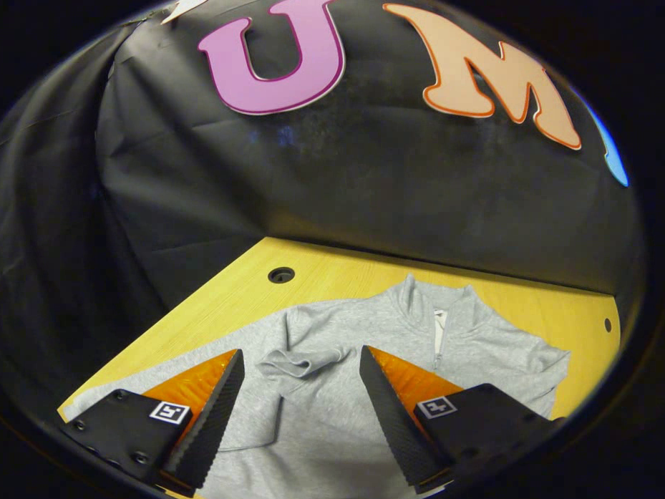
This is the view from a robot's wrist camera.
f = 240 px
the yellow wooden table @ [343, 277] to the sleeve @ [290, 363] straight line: 24 centimetres
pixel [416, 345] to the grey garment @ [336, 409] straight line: 16 centimetres
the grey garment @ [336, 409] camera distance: 21 centimetres
